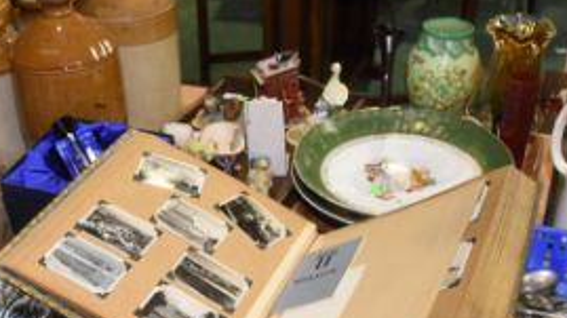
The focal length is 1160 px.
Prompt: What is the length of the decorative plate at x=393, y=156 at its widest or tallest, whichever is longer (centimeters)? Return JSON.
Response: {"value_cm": 27}

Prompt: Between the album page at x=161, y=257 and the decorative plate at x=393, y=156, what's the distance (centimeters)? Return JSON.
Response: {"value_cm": 39}

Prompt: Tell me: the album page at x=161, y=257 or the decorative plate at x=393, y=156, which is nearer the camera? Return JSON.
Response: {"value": "album page"}

